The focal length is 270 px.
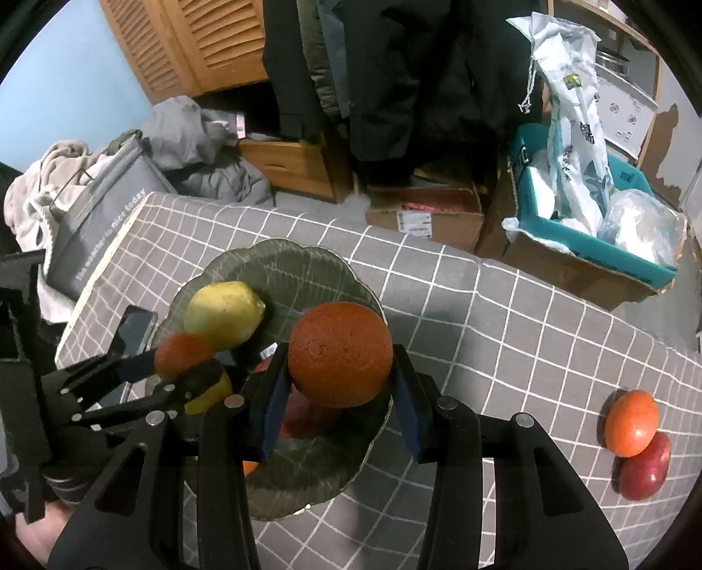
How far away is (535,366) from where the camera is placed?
0.604ft

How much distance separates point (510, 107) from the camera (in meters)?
0.297

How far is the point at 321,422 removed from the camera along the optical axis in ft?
0.536

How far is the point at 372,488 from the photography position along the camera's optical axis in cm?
15.8

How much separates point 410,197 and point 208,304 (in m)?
0.566

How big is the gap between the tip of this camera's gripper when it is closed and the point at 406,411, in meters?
0.054

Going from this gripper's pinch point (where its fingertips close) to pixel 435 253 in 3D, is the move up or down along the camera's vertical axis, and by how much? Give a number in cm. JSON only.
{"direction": "up", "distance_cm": 6.5}

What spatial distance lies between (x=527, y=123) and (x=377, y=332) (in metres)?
0.508

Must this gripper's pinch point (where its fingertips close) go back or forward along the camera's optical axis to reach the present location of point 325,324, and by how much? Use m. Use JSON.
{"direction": "back", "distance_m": 0.030}

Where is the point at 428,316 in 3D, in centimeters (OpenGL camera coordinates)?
(7.6, -2.8, -22.3)

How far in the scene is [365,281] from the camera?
0.252 meters

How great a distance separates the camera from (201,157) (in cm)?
62.2

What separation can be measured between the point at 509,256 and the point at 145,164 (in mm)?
691

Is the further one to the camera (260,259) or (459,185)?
(459,185)

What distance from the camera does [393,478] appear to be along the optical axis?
0.159 meters

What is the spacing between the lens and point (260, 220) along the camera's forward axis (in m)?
0.314

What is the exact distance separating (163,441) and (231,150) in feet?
2.992

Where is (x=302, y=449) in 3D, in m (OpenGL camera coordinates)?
(-0.032, -0.140, -0.197)

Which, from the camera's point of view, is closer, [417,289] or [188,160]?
[417,289]

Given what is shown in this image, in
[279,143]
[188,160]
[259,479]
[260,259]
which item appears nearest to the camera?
[259,479]

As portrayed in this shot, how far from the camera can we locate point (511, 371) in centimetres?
18.5

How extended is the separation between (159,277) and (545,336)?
1.567ft

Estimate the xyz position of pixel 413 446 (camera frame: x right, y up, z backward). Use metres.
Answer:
(0.021, -0.047, -0.066)

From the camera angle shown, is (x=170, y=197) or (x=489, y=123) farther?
(x=170, y=197)

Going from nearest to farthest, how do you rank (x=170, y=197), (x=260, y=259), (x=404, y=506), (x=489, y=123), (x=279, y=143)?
1. (x=404, y=506)
2. (x=260, y=259)
3. (x=489, y=123)
4. (x=170, y=197)
5. (x=279, y=143)

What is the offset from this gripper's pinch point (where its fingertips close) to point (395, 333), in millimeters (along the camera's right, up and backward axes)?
(47, -7, -99)

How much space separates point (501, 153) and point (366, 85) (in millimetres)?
309
